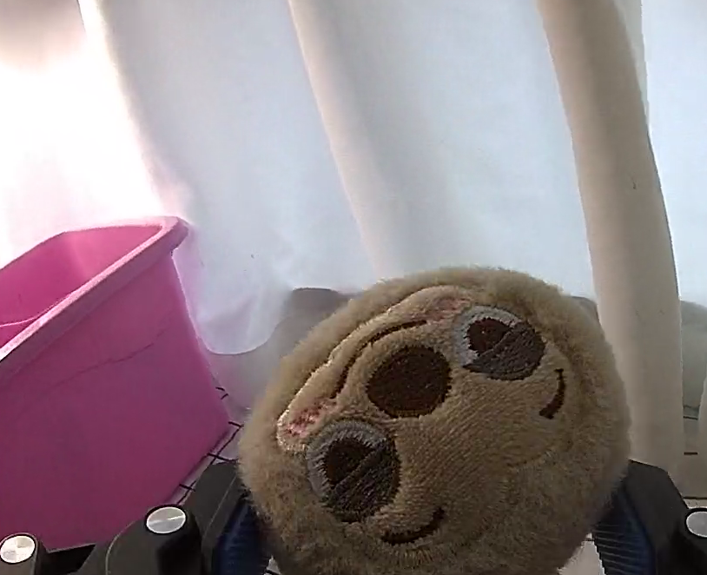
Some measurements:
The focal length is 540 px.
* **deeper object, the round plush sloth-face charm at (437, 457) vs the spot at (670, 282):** The spot at (670, 282)
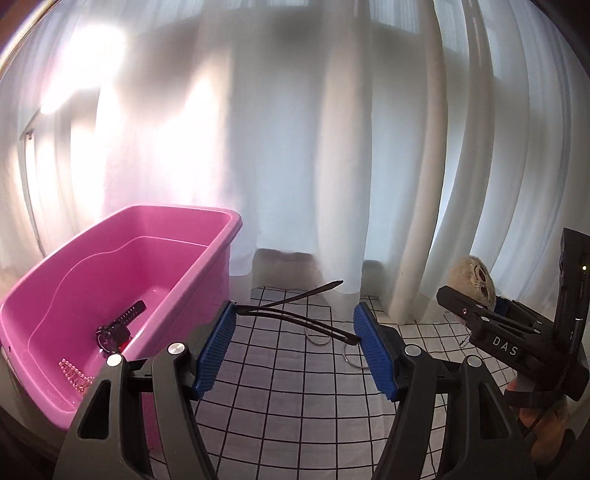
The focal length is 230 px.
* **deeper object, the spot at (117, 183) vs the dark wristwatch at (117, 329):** The spot at (117, 183)
